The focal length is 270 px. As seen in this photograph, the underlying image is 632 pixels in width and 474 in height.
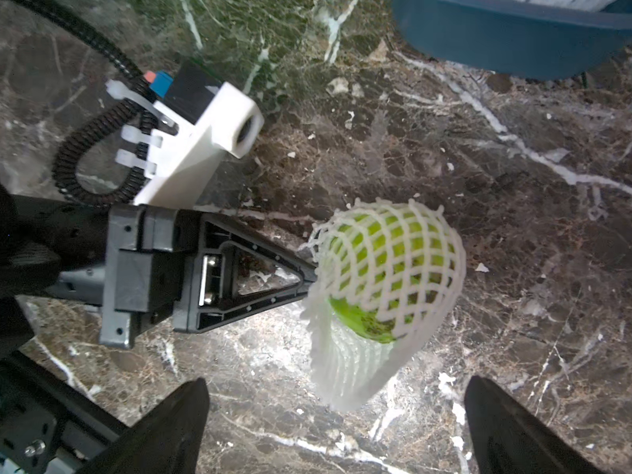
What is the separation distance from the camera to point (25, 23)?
27.7 cm

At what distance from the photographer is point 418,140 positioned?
0.623 feet

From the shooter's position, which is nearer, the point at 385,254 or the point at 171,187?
the point at 385,254

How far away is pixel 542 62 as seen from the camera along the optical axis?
0.477ft

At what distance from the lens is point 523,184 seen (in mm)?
173

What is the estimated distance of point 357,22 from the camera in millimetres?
200

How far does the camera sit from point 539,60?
14.5 cm

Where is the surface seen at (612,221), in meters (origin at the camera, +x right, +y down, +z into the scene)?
(0.192, -0.010, 0.160)

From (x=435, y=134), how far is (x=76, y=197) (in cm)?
22.9

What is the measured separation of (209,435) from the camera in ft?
0.763

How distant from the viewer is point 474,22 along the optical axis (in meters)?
0.133

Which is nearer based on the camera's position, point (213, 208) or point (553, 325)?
point (553, 325)

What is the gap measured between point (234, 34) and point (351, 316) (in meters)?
0.229

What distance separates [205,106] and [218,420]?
230 millimetres

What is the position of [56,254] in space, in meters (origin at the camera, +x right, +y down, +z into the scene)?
(-0.138, 0.009, 0.151)

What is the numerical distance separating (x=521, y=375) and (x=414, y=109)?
19.0 centimetres
